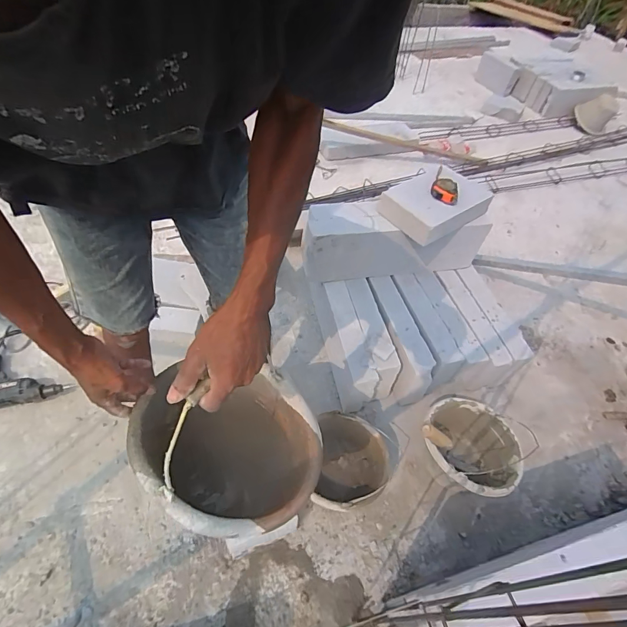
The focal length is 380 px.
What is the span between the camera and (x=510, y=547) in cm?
103.2

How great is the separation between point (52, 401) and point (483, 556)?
134.4 cm

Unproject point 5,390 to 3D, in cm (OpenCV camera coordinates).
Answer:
(-91.9, 23.0, 112.4)

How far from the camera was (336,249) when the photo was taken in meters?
1.216

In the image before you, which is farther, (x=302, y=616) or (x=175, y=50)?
(x=302, y=616)

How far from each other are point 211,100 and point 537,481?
1.389 meters

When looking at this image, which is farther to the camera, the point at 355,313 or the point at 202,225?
the point at 355,313

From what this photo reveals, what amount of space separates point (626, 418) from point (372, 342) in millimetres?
1022

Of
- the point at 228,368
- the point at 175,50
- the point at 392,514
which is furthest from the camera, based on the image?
the point at 392,514

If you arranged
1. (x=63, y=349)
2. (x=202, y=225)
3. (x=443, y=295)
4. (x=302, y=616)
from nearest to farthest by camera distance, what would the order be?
(x=63, y=349) → (x=202, y=225) → (x=302, y=616) → (x=443, y=295)

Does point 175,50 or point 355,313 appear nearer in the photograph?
point 175,50

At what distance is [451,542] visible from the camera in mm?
1037

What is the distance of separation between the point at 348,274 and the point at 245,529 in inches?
35.48

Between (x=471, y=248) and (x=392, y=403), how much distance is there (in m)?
0.621

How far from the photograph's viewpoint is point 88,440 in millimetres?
1109

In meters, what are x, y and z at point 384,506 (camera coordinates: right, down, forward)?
(0.203, 0.549, 1.080)

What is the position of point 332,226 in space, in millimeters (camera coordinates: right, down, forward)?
(63, -284, 1225)

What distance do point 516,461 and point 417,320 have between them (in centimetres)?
47.9

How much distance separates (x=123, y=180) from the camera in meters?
0.488

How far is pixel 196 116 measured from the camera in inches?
12.20

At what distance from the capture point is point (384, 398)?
1259 mm

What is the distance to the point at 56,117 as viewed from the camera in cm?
24.5

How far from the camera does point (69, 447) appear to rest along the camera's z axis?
1.102 m
